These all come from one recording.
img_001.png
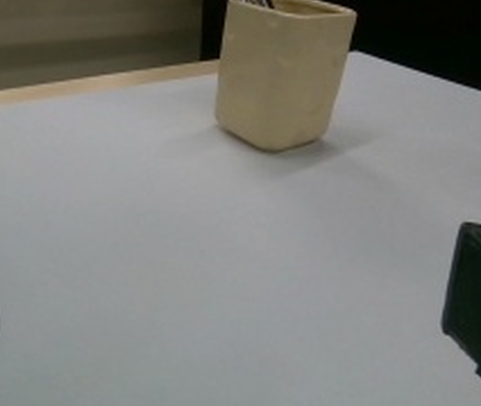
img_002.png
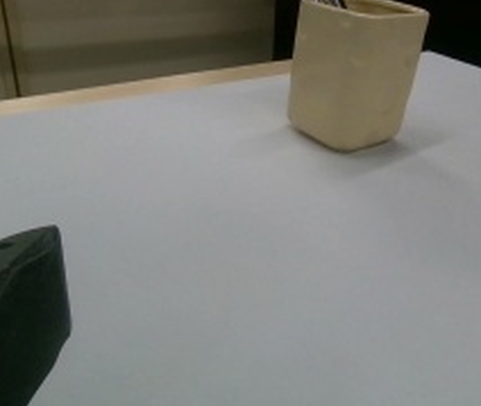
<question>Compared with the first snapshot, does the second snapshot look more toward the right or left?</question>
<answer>left</answer>
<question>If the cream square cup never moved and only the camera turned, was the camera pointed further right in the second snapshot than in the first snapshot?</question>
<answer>no</answer>
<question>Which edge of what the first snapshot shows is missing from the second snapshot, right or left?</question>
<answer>right</answer>
